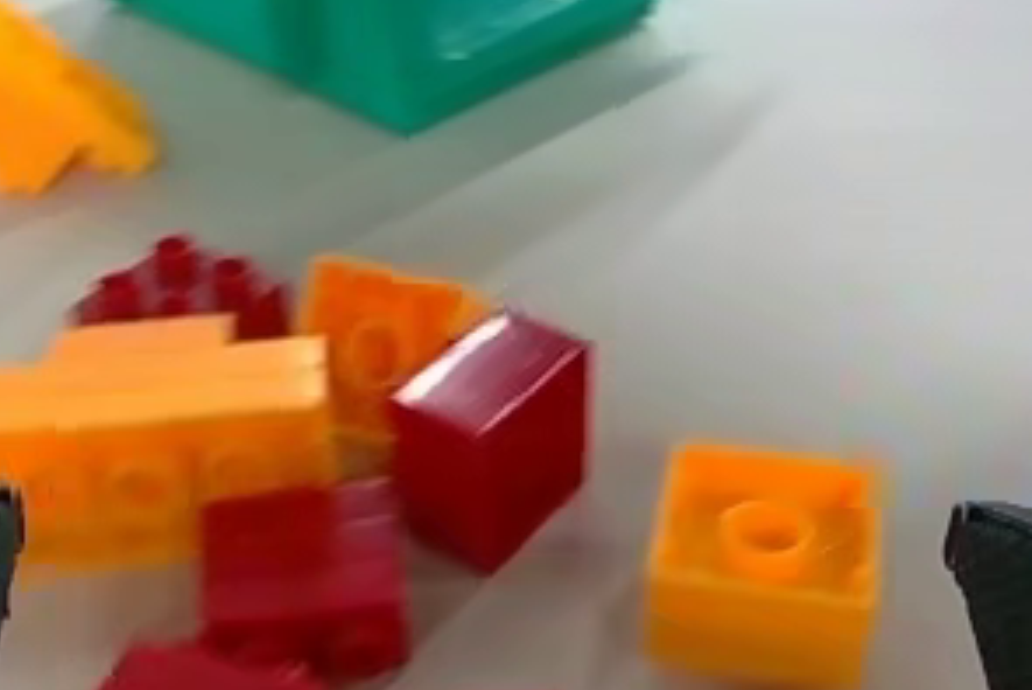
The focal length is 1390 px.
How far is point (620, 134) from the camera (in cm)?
38.0
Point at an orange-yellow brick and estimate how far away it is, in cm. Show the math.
Pixel: (767, 537)
Opposite edges: (750, 681), (779, 452)
Size in pixels = √((779 − 750)² + (681 − 452)²) = 231 px
Real size ≈ 3.8 cm
Depth = focal length × real size ÷ size in pixels = 1390 × 3.8 ÷ 231 = 22.9 cm
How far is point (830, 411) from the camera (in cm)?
26.7
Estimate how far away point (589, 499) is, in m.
0.255
